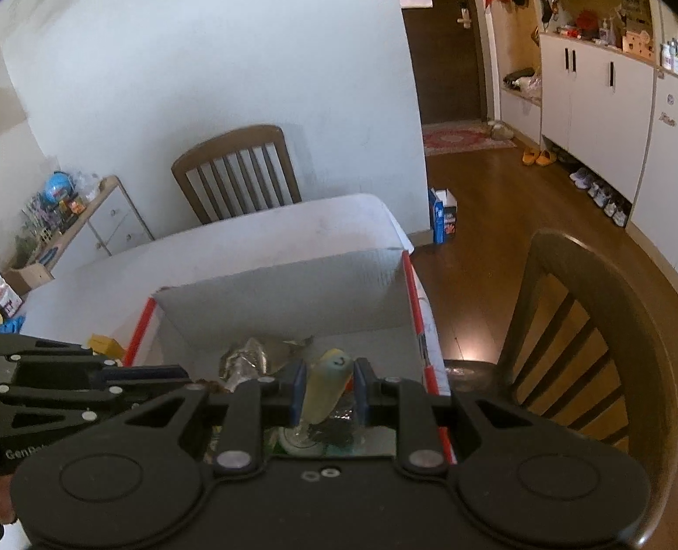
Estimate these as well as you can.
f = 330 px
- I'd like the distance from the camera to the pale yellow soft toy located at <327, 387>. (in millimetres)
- about 147 mm
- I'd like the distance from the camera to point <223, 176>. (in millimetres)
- about 1205 mm
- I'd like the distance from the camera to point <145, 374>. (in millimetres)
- about 154 mm
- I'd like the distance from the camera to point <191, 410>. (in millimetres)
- about 74 mm
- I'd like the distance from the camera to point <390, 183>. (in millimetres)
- about 1343 mm
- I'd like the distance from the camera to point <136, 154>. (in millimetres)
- about 1107 mm
